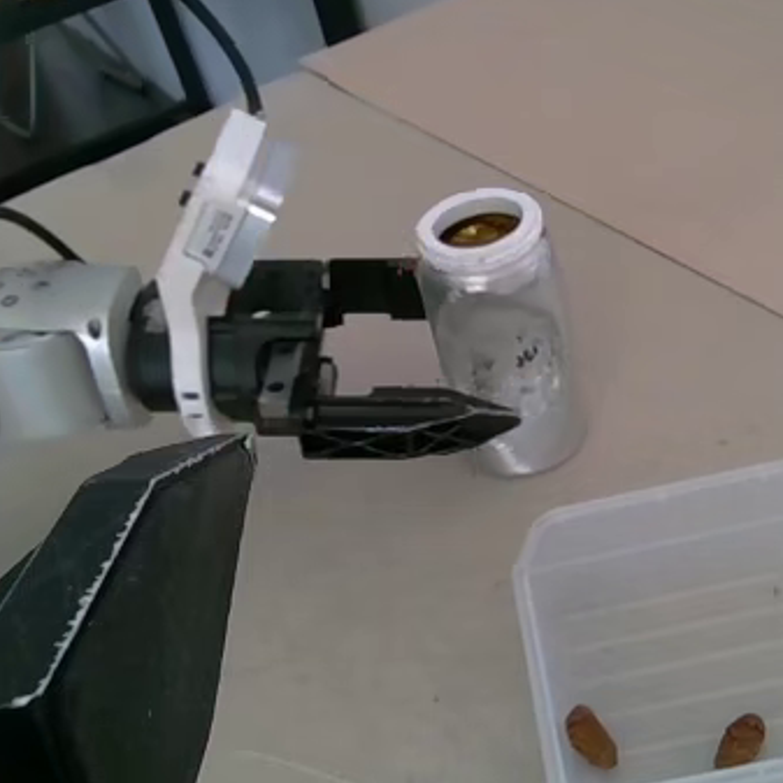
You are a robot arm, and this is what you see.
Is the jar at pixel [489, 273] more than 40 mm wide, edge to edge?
Yep
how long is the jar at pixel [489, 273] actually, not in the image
115 mm
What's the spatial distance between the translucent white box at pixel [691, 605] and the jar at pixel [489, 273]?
137 mm
